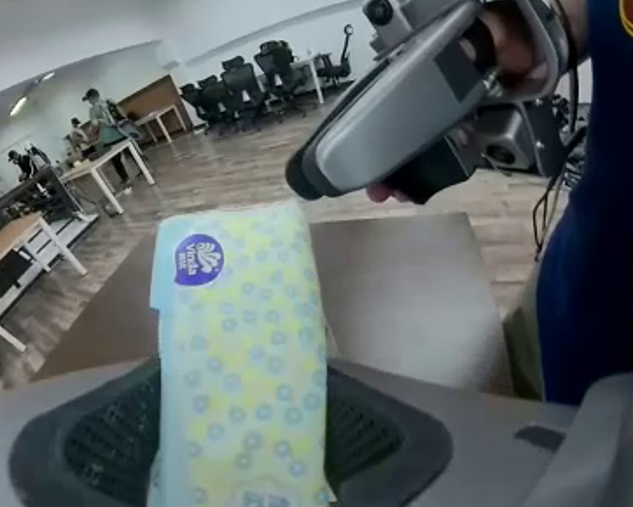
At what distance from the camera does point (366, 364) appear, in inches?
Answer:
12.6 in
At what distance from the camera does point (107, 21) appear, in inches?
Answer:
93.2 in
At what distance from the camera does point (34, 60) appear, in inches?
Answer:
58.2 in
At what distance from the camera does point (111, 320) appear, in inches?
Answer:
17.2 in
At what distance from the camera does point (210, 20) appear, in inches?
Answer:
134.2 in
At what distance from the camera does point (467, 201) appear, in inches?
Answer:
65.0 in
